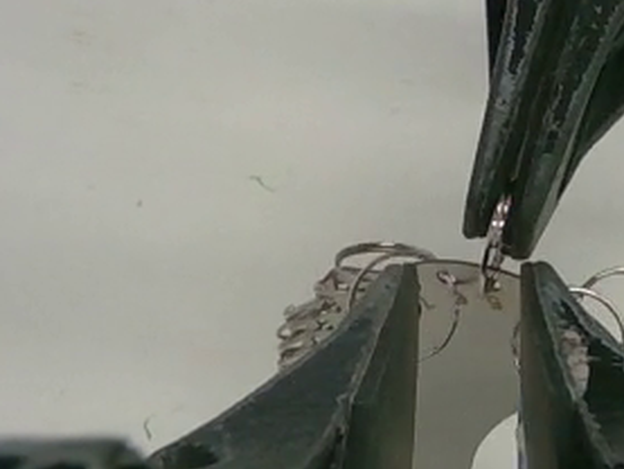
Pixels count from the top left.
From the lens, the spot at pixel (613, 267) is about 376 millimeters away.
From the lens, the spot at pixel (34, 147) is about 482 millimeters away.
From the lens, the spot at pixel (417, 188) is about 427 millimeters away.
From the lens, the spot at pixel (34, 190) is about 460 millimeters away.
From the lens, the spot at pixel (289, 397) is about 93 millimeters away.
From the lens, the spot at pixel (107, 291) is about 407 millimeters away.
